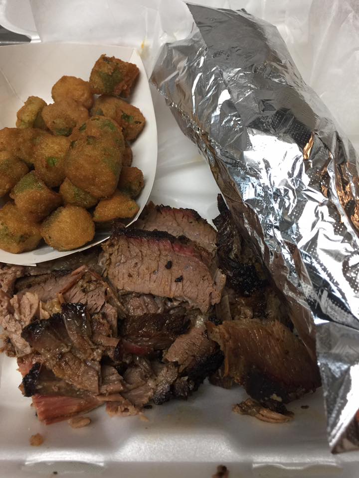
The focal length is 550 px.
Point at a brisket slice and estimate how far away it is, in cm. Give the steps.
Pixel: (161, 267)
Opposite edges: (102, 248), (222, 287)
Size in pixels = sqrt((222 - 102)^2 + (287 - 248)^2) = 126 px
Real size ≈ 7.3 cm
Depth = focal length * real size / size in pixels = 550 * 7.3 / 126 = 31.9 cm
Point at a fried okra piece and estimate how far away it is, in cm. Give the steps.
Pixel: (94, 165)
Opposite edges: (89, 136), (101, 197)
Size in pixels = sqrt((101 - 89)^2 + (197 - 136)^2) = 62 px
Real size ≈ 3.6 cm
Depth = focal length * real size / size in pixels = 550 * 3.6 / 62 = 31.9 cm
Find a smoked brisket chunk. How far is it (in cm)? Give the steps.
Pixel: (265, 358)
Opposite edges: (207, 323), (315, 388)
Size in pixels = sqrt((315 - 207)^2 + (388 - 323)^2) = 126 px
Real size ≈ 6.7 cm
Depth = focal length * real size / size in pixels = 550 * 6.7 / 126 = 29.2 cm
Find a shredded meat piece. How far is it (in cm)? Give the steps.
Pixel: (261, 412)
Opposite edges: (234, 405), (291, 419)
Size in pixels = sqrt((291 - 234)^2 + (419 - 405)^2) = 59 px
Real size ≈ 3.2 cm
Depth = focal length * real size / size in pixels = 550 * 3.2 / 59 = 29.8 cm
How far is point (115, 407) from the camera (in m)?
0.30
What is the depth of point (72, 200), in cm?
32.7
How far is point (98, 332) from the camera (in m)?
0.30
